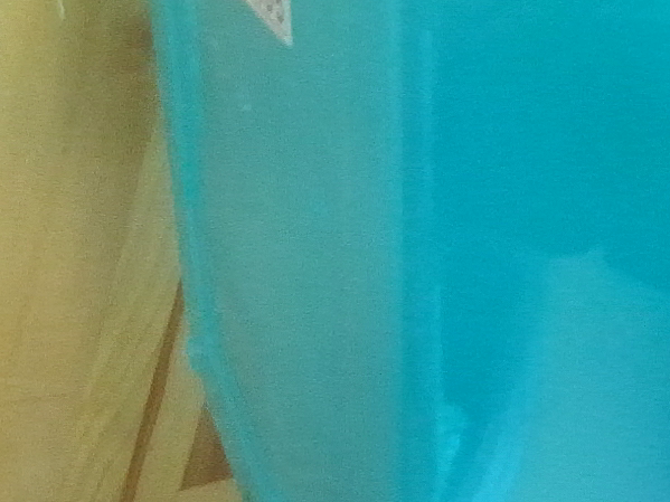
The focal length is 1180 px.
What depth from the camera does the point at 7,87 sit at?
1.072 feet

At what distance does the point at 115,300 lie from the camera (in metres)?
0.384

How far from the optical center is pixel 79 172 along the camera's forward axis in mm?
355

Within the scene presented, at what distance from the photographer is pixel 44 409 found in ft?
1.242

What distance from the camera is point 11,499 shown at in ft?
1.259

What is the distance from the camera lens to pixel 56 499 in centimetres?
39.9

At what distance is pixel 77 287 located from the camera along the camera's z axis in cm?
37.1
